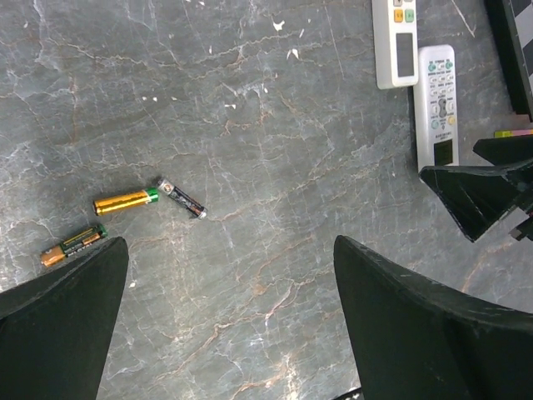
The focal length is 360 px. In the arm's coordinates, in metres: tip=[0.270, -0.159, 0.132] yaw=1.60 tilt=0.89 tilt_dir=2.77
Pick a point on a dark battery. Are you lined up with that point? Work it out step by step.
Dark battery: at (165, 185)
Going straight down, the gripper lands at: (157, 213)
Gap right in the picture ≈ 0.004 m
Gap up in the picture ≈ 0.021 m
Picture right, in the arm's axes = (cos(yaw), sin(yaw)) = (cos(1.60), sin(1.60)) = (-0.029, 1.000)
Picture up, in the arm's axes = (-sin(yaw), cos(yaw)) = (-1.000, -0.029)
Move = gap right × picture right + gap up × picture up = 0.004 × (-0.029, 1.000) + 0.021 × (-1.000, -0.029) = (-0.021, 0.003) m
Target = tip + move = (0.270, -0.159) + (-0.021, 0.003) = (0.249, -0.156) m
Distance to move = √((-0.021)² + 0.003²) = 0.021 m
Lined up (within 0.02 m)? 0.021 ≥ 0.02, so no
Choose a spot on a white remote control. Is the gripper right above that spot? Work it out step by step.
White remote control: at (435, 89)
Going straight down, the gripper lands at: (157, 213)
Gap right in the picture ≈ 0.263 m
Gap up in the picture ≈ 0.106 m
Picture right, in the arm's axes = (cos(yaw), sin(yaw)) = (cos(1.60), sin(1.60)) = (-0.029, 1.000)
Picture up, in the arm's axes = (-sin(yaw), cos(yaw)) = (-1.000, -0.029)
Move = gap right × picture right + gap up × picture up = 0.263 × (-0.029, 1.000) + 0.106 × (-1.000, -0.029) = (-0.114, 0.260) m
Target = tip + move = (0.270, -0.159) + (-0.114, 0.260) = (0.156, 0.101) m
Distance to move = √((-0.114)² + 0.260²) = 0.284 m
Lined up (within 0.02 m)? 0.284 ≥ 0.02, so no
